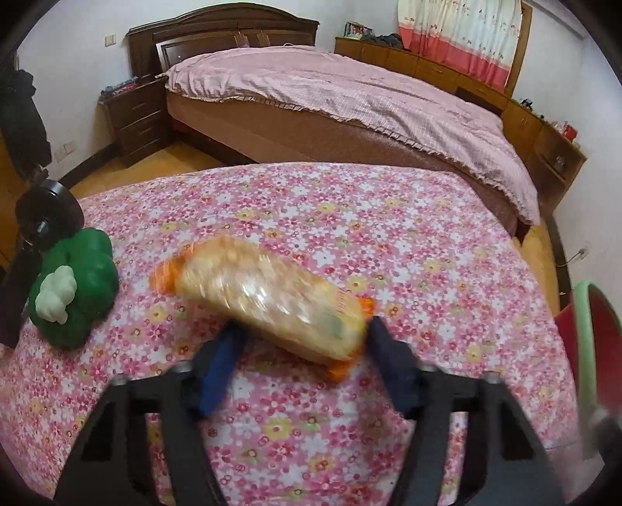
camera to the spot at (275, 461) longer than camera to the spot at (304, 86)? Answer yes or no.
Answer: no
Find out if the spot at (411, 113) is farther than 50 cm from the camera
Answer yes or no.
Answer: yes
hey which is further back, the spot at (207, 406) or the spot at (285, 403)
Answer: the spot at (285, 403)
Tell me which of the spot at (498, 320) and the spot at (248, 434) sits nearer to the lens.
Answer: the spot at (248, 434)
